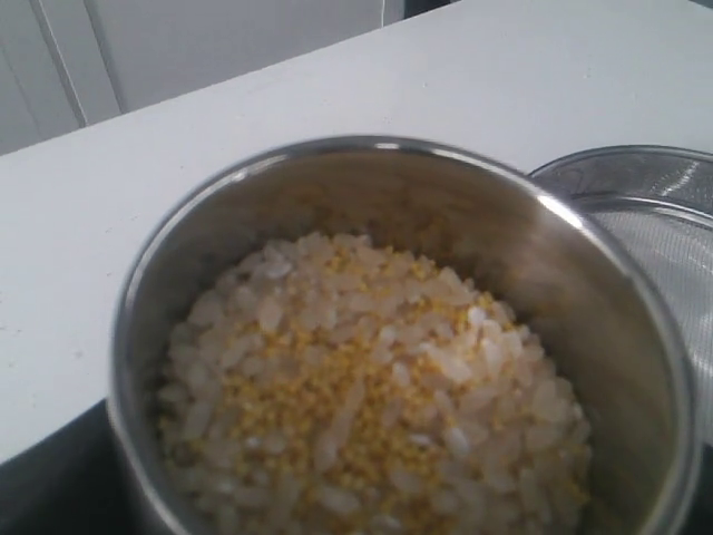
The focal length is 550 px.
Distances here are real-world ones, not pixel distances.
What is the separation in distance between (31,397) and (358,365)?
0.249 metres

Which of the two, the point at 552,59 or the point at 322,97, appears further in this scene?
the point at 552,59

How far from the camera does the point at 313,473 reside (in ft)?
0.236

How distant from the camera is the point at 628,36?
54.8 centimetres

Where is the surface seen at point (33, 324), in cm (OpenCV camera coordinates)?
(-17.6, 4.5, 30.5)

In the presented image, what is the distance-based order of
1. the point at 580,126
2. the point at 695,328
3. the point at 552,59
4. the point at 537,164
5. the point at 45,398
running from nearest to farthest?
the point at 45,398 < the point at 695,328 < the point at 537,164 < the point at 580,126 < the point at 552,59

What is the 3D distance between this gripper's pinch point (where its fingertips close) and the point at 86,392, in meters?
0.212

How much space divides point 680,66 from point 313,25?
0.657 meters

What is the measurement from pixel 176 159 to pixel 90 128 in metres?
0.083

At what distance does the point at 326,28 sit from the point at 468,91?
2.031ft

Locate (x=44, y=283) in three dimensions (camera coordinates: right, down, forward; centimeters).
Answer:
(-18.3, 2.4, 32.6)

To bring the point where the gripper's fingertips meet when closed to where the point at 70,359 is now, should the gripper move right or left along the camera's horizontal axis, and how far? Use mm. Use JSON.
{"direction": "left", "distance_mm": 150}

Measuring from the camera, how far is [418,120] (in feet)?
1.454

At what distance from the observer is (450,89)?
476mm

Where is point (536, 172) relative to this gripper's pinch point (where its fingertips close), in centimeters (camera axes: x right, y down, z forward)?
(10.2, -7.2, 19.5)

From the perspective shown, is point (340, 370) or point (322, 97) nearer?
point (340, 370)

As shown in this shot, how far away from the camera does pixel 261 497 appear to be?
66 millimetres

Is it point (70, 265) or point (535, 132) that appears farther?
point (535, 132)

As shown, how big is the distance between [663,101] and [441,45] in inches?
7.93

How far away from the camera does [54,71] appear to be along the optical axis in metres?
0.807

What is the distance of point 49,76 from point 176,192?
57.0 cm

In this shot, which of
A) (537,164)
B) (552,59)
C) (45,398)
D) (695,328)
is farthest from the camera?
(552,59)

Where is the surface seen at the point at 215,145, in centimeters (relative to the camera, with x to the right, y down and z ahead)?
(-10.7, -7.5, 42.1)

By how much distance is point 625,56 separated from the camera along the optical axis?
51.8 cm

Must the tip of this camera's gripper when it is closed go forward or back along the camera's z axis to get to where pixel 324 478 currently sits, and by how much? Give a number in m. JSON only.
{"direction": "back", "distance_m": 0.049}

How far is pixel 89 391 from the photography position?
0.909ft

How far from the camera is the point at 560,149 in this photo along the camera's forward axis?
0.416m
